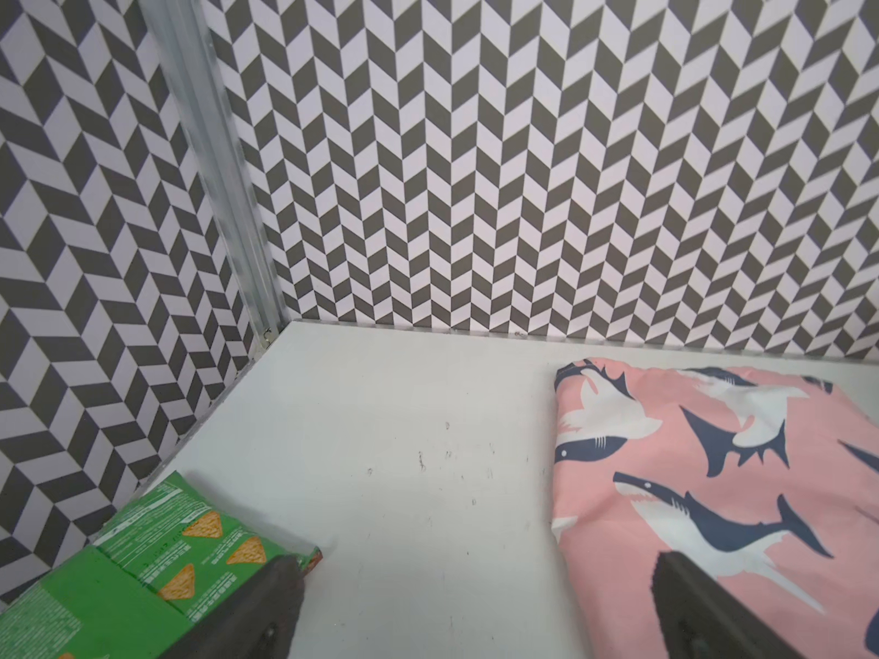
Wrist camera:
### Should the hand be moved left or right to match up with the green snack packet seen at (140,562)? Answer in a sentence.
The green snack packet seen at (140,562) lies to the gripper's left.

